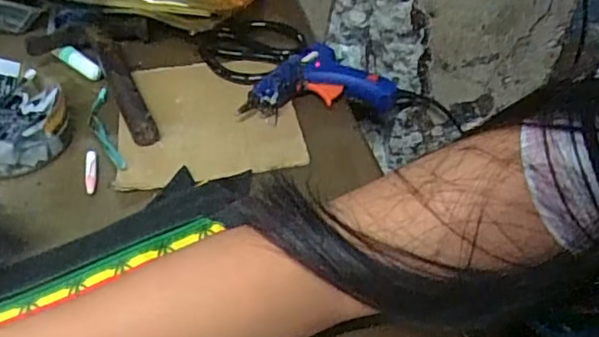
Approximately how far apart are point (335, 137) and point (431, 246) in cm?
23.1

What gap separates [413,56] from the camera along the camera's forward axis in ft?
1.70

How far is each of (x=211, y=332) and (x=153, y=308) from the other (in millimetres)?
34

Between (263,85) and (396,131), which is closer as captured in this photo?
(263,85)

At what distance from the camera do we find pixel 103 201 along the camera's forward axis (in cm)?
46.9

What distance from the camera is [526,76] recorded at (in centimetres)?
56.1

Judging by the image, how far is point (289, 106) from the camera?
20.88 inches

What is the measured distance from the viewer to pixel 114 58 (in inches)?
22.21

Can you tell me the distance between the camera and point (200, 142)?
51.0cm

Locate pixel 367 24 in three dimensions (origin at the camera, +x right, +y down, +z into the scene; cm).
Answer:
(6.2, -13.2, 52.9)

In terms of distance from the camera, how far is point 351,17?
1.732ft

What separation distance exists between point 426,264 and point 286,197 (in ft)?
0.31

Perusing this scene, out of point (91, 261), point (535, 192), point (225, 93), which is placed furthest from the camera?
point (225, 93)

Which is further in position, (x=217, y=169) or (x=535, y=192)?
(x=217, y=169)

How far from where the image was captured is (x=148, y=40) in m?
0.62

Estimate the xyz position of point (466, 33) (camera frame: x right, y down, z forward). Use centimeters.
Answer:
(14.5, -11.8, 50.4)

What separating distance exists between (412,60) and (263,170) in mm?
169

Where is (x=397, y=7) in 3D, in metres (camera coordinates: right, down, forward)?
(0.082, -0.134, 0.482)

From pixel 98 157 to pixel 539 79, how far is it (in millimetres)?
419

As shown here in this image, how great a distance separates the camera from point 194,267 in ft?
1.06

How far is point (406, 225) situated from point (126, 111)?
0.991 ft

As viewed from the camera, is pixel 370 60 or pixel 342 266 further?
pixel 370 60

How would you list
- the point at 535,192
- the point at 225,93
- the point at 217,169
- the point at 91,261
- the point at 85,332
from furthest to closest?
1. the point at 225,93
2. the point at 217,169
3. the point at 91,261
4. the point at 85,332
5. the point at 535,192
